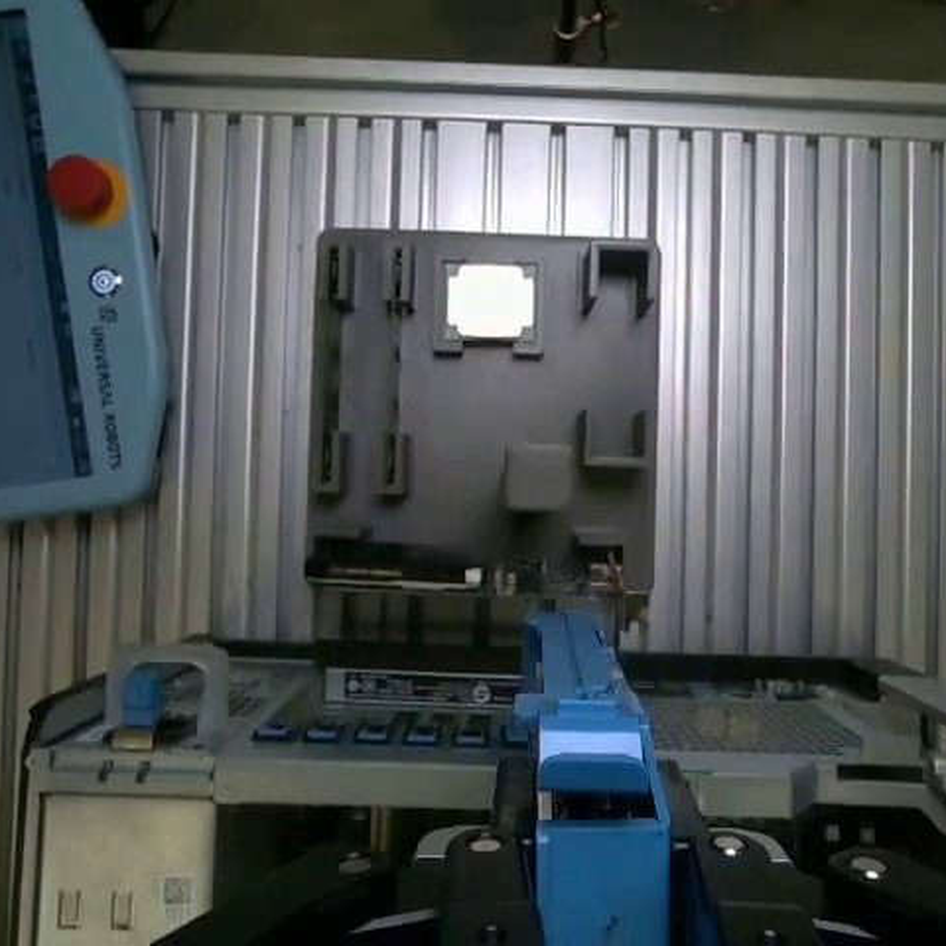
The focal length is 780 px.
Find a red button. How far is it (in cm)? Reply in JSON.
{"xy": [79, 186], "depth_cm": 40.3}
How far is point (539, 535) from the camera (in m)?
0.46
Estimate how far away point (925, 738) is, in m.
0.35
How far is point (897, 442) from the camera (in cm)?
47.1
